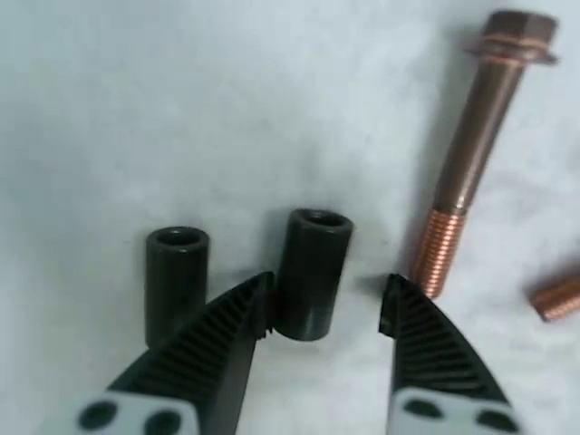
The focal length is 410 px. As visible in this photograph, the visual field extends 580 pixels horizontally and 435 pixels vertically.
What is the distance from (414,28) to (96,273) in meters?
0.12

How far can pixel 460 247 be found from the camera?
12.2 cm

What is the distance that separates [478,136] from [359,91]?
0.03 m

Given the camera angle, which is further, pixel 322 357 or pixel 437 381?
pixel 322 357

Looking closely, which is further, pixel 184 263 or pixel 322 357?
pixel 322 357

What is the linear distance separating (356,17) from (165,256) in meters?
0.08

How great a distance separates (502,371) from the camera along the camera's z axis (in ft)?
0.44

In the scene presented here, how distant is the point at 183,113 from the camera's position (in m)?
0.12

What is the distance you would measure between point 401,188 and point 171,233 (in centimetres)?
7.0

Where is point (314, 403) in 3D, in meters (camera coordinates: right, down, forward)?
(0.006, 0.066, 0.145)

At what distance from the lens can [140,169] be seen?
121mm

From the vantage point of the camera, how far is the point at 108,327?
0.14m

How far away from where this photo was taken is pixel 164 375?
3.51 inches

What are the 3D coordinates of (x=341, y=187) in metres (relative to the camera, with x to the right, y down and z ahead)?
(0.012, -0.009, 0.119)

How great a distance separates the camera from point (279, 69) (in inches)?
4.31

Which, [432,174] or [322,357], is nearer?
[432,174]

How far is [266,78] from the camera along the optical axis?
4.34 inches

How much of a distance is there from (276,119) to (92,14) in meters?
0.05

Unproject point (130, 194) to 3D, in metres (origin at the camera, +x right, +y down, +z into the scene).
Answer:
(-0.051, -0.007, 0.124)

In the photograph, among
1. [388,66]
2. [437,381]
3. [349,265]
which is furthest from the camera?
[349,265]

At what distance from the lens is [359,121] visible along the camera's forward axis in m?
0.11

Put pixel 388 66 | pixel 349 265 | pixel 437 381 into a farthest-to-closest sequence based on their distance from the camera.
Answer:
1. pixel 349 265
2. pixel 388 66
3. pixel 437 381

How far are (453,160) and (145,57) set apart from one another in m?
0.09
